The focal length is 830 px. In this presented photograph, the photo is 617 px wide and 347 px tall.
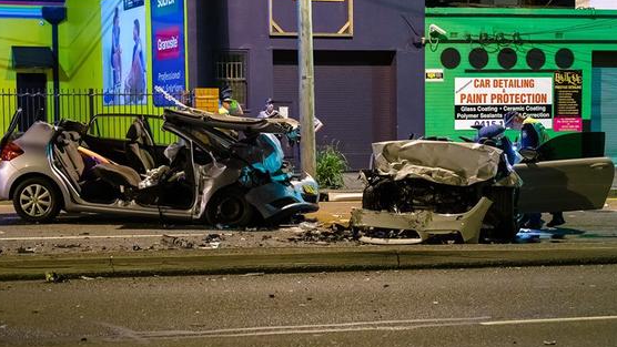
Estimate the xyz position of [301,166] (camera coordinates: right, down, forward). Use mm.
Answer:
(-142, -131, 16361)

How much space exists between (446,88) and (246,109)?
4.99 m

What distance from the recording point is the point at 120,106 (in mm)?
20698

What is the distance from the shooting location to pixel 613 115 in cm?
2136

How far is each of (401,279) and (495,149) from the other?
1.97 m

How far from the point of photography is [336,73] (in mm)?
20141

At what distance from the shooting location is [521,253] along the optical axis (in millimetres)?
8240

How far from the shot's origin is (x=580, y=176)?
9.58 metres

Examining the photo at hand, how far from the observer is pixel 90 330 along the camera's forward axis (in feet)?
19.3

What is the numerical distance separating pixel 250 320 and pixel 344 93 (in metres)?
14.4

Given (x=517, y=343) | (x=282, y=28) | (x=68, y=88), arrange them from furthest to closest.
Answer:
(x=68, y=88)
(x=282, y=28)
(x=517, y=343)

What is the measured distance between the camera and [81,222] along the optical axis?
11.5m

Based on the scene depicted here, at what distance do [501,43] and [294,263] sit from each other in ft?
46.2

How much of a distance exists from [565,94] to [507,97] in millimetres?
1519

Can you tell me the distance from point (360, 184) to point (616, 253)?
378 inches

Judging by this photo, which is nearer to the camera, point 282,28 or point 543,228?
point 543,228

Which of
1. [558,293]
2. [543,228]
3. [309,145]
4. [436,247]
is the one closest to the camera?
[558,293]

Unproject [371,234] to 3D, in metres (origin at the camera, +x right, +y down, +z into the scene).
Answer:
(0.69, 0.68, 9.19)

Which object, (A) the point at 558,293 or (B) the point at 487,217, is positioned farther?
(B) the point at 487,217

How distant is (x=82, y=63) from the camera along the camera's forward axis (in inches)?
911

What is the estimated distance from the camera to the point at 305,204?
1085cm

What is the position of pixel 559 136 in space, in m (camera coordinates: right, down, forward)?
(3.01, -0.44, 9.91)

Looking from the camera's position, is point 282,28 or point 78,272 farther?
point 282,28
